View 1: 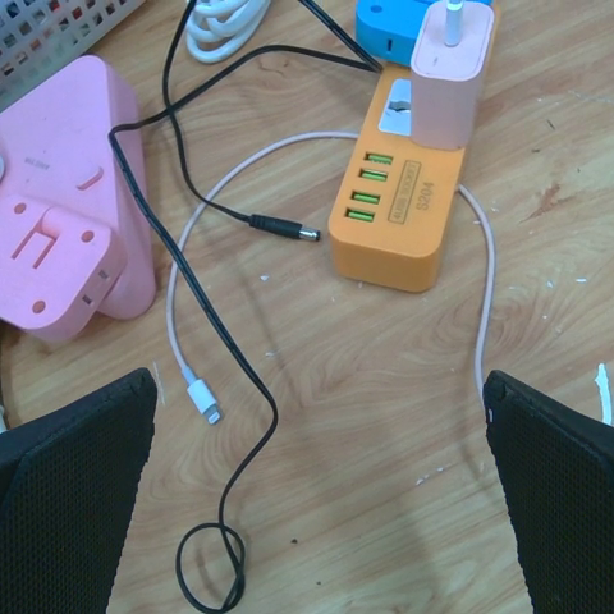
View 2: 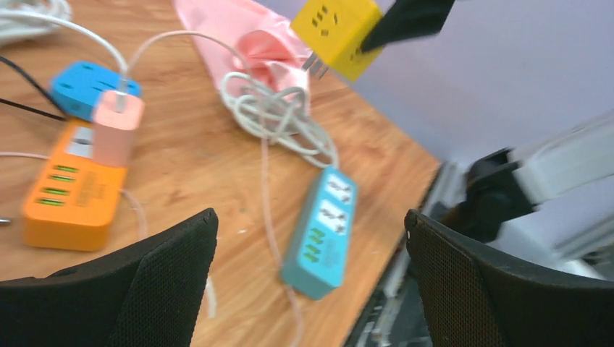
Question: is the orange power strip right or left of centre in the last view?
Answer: left

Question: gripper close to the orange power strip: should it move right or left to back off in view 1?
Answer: left

